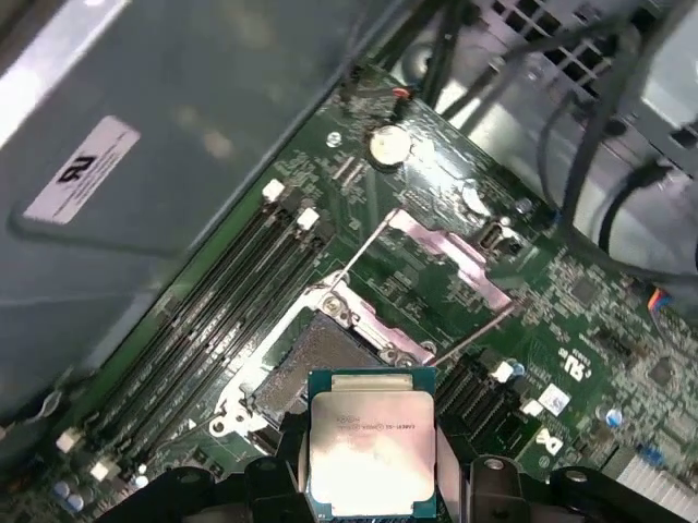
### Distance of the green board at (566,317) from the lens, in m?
around 0.219 m

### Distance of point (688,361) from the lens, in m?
around 0.220 m

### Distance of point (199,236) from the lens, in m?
around 0.207 m

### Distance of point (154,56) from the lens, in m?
around 0.096 m

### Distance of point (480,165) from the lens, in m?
around 0.220 m

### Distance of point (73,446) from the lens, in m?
around 0.196 m

